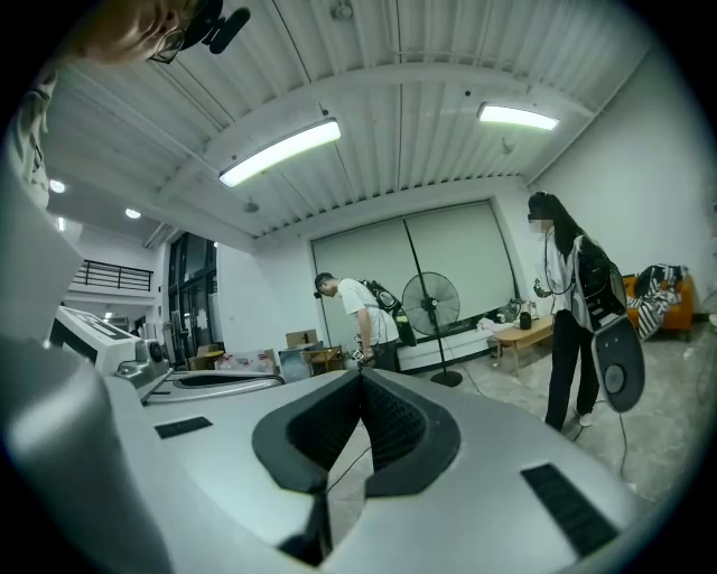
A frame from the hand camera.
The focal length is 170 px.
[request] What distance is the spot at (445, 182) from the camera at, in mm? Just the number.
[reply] 2454
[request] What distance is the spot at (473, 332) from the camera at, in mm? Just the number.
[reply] 2356
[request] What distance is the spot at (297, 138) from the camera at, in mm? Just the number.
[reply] 1013
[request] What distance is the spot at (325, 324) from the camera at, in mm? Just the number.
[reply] 2750
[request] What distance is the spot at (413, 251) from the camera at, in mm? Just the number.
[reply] 2680
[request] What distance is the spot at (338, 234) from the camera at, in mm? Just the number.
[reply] 2932
